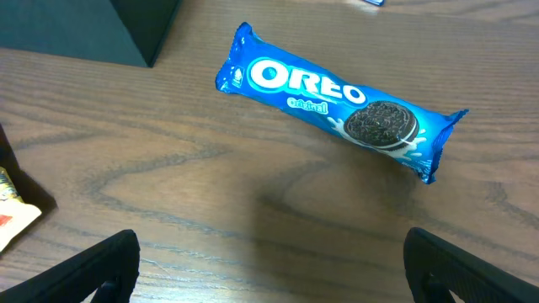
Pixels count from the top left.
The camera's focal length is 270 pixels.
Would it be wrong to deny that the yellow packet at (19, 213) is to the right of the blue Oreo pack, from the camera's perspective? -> no
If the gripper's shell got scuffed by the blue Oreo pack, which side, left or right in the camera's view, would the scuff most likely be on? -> right
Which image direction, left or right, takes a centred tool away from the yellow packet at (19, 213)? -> right
